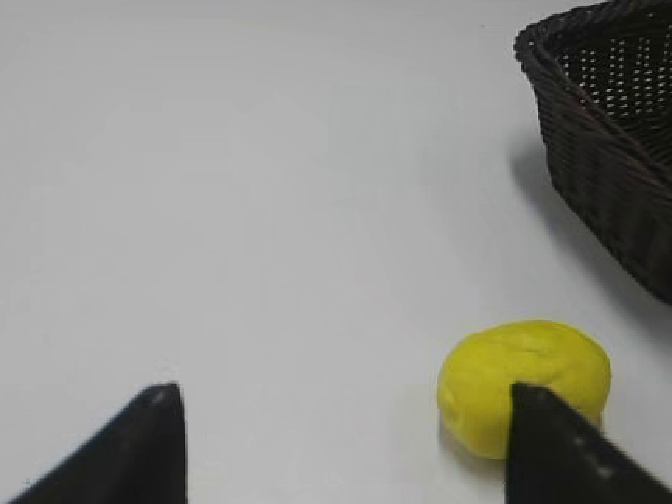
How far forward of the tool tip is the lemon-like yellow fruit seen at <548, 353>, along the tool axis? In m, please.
0.212 metres in the pointing direction.
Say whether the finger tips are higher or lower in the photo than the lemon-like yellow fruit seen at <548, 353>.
The finger tips are lower in the photo.
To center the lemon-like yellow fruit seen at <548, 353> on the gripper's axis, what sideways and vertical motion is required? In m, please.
Move 0.096 metres to the right and 0.102 metres down.
